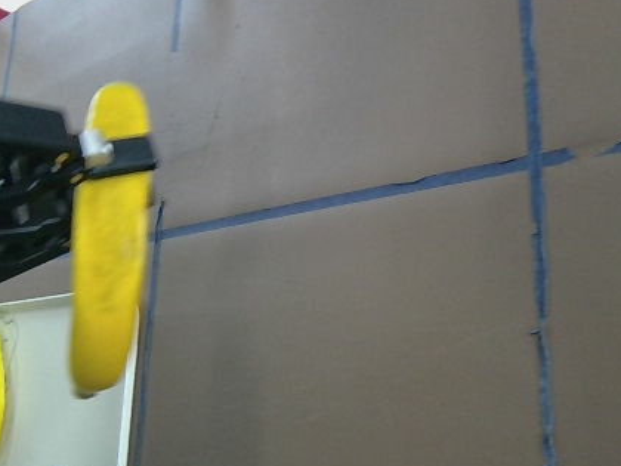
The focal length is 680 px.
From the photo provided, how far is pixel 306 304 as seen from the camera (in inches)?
21.86

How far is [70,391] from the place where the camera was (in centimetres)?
75.1

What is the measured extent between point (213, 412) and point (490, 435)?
0.858 feet

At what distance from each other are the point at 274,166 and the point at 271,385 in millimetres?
190

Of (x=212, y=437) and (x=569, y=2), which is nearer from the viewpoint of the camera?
(x=569, y=2)

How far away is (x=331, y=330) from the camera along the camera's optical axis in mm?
533

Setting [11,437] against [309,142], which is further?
[11,437]

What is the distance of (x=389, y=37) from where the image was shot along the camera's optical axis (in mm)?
550

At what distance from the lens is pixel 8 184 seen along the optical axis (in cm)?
38.3

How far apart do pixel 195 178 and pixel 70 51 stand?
35.9cm

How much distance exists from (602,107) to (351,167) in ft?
0.655

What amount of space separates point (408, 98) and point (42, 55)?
2.118 feet

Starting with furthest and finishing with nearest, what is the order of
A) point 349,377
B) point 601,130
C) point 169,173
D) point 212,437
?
1. point 169,173
2. point 212,437
3. point 349,377
4. point 601,130

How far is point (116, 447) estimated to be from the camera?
0.679m

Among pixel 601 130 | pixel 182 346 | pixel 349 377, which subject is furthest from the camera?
pixel 182 346

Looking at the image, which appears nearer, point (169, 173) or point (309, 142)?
point (309, 142)

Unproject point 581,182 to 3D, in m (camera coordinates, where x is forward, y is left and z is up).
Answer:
(0.424, -0.171, 0.032)

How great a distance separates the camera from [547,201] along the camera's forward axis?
43.7cm

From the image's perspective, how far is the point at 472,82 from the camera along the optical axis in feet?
1.613

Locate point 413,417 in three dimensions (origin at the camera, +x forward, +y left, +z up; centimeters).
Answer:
(47.2, -7.1, -12.7)

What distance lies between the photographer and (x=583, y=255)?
416mm

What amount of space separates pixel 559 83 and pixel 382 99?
146 mm

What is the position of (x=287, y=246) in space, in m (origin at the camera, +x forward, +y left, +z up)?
(0.581, 0.019, -0.011)
